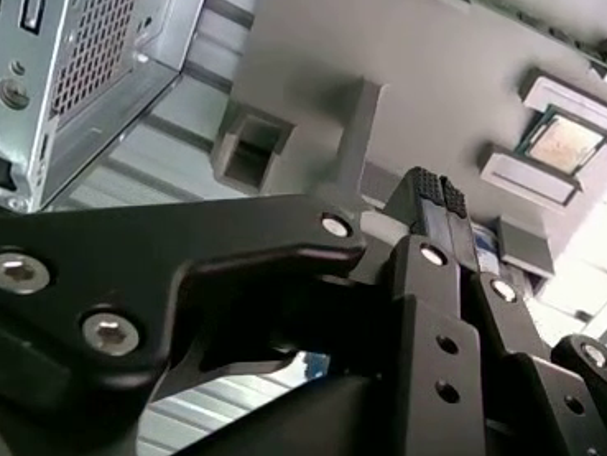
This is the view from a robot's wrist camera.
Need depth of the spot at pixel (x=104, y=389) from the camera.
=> 0.070 m
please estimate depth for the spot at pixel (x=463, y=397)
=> 0.084 m
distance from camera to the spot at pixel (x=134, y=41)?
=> 0.315 m
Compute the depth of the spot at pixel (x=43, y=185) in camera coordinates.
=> 0.246 m
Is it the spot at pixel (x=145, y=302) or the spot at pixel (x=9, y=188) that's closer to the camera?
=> the spot at pixel (x=145, y=302)
